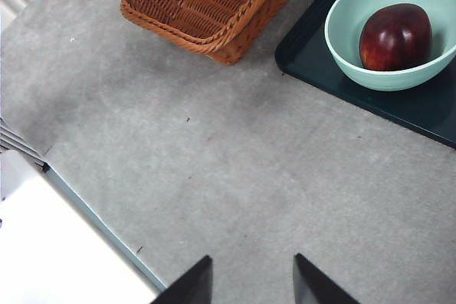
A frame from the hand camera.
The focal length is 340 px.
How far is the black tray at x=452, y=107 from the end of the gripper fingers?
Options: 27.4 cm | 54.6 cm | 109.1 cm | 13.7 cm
27.4 cm
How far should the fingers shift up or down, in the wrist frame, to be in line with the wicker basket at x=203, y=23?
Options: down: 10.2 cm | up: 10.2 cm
up: 10.2 cm
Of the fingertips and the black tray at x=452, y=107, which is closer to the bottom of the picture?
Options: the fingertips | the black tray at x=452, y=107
the fingertips
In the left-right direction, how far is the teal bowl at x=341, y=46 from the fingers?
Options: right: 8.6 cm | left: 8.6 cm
right: 8.6 cm
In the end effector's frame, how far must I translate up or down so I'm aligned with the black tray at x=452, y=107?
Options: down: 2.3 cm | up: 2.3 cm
up: 2.3 cm
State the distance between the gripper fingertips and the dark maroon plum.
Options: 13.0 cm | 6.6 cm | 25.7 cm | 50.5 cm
25.7 cm
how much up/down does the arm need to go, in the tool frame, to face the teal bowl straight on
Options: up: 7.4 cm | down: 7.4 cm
up: 7.4 cm
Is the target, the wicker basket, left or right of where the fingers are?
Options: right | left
left
